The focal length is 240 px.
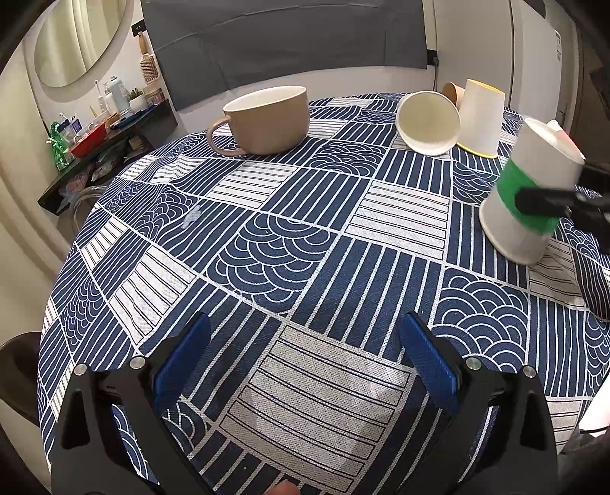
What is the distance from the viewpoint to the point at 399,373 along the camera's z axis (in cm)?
10.0

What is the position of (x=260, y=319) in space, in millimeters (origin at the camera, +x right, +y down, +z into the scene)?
(-26, 42, 132)

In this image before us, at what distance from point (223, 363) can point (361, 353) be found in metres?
0.076

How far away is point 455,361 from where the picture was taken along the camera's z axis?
6.6 centimetres

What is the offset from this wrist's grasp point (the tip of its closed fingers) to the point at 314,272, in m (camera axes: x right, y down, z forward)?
(0.007, -0.019, 0.017)

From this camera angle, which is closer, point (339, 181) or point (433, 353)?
point (433, 353)

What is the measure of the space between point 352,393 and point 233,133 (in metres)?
0.266

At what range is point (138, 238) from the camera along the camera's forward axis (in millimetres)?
203

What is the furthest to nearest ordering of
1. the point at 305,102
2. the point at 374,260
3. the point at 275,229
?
the point at 305,102
the point at 275,229
the point at 374,260

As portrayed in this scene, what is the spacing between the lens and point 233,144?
0.310 metres

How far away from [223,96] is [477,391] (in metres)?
1.041

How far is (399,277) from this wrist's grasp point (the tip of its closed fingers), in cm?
6.1

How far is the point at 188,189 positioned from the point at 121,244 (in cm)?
10.4

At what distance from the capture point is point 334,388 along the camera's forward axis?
0.101m

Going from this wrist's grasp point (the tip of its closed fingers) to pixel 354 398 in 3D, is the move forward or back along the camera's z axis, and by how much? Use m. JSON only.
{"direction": "back", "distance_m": 0.035}

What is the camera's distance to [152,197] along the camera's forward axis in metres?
0.255

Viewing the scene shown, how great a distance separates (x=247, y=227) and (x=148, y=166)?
1.000ft

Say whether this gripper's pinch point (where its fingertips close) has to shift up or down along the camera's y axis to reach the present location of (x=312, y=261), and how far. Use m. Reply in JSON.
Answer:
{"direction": "up", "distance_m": 0.026}

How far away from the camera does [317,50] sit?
68.7cm

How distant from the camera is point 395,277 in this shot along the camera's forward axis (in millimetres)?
137

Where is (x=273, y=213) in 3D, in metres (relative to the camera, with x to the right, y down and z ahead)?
(-0.026, -0.029, 0.191)

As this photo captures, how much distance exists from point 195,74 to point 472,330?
3.449 feet

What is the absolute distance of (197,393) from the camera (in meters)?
0.104

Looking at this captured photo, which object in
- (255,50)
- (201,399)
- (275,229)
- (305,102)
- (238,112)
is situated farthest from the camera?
(255,50)

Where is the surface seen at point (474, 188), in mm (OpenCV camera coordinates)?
(167, -59, 181)

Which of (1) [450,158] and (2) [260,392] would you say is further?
(1) [450,158]
